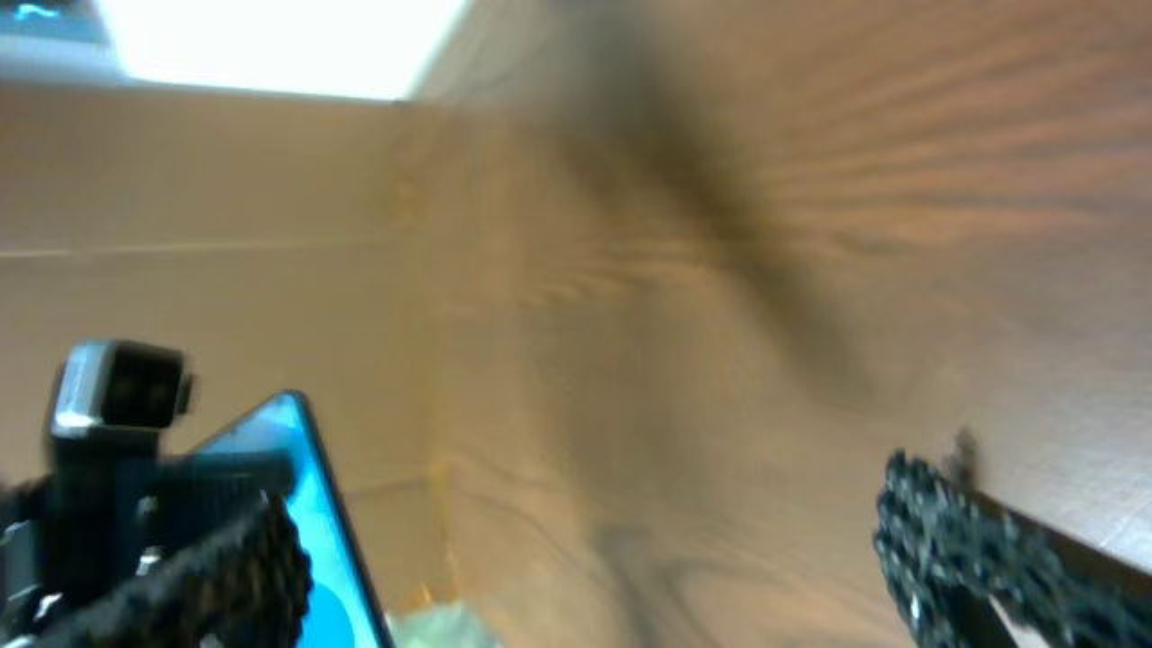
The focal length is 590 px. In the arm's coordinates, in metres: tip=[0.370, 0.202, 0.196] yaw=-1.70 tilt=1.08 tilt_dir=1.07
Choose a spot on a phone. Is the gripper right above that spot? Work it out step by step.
Phone: at (278, 429)
Where the gripper would land: (1097, 398)
Offset right in the image: about -0.197 m
Offset up in the image: about -0.028 m
Image right, in the arm's axes = (cos(yaw), sin(yaw)) = (cos(-1.70), sin(-1.70)) = (-0.129, -0.992)
Image up, in the arm's axes = (-sin(yaw), cos(yaw)) = (0.992, -0.129)
Move = offset right * image right + offset up * image up = -0.197 * (-0.129, -0.992) + (-0.028) * (0.992, -0.129) = (-0.002, 0.199) m
Goal = tip + move = (0.370, 0.202) + (-0.002, 0.199) = (0.368, 0.401) m
Length of the move = sqrt((-0.002)^2 + 0.199^2) = 0.199 m
Lined up (within 0.02 m)? 0.199 >= 0.02, so no
